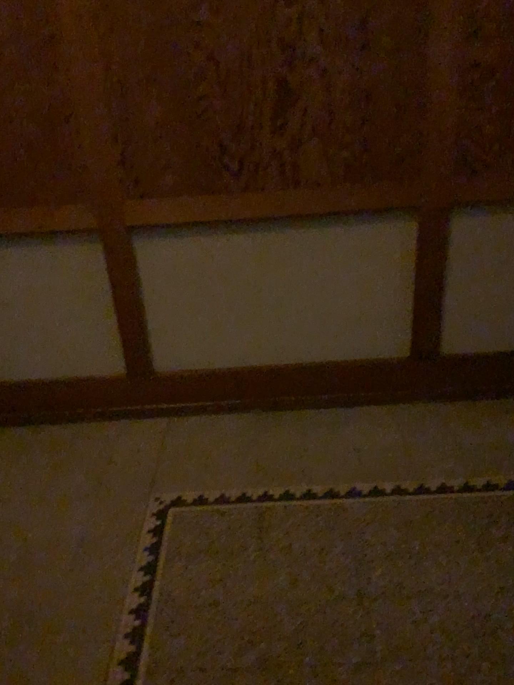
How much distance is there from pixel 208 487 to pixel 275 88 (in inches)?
58.3

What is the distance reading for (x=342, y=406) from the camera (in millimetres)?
2562

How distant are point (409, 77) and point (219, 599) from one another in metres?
1.85

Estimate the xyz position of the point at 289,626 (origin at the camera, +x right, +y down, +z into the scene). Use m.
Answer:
(0.09, 0.81, 1.59)

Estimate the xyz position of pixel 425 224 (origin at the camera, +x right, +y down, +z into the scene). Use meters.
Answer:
(0.67, -0.44, 2.26)

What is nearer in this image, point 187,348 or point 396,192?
point 396,192

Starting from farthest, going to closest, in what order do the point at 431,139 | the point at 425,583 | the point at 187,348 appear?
the point at 187,348 > the point at 431,139 > the point at 425,583

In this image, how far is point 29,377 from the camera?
8.42 feet

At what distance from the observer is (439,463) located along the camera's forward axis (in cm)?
220

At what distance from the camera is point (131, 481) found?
2.21 m

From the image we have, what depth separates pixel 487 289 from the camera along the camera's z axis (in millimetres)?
2395

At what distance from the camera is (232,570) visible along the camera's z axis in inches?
70.2

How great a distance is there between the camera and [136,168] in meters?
2.15

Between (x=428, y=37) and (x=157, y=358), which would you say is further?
(x=157, y=358)

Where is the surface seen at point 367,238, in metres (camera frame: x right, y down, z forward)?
(0.45, -0.39, 2.30)

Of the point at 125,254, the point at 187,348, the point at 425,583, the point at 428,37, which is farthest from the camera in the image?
the point at 187,348

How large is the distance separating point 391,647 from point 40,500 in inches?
53.1

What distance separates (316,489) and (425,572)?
0.50 meters

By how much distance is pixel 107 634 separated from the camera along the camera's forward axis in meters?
1.60

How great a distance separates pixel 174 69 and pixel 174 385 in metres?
1.29

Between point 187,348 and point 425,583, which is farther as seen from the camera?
point 187,348

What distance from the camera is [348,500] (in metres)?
2.04

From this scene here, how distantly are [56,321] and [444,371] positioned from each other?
1.71m
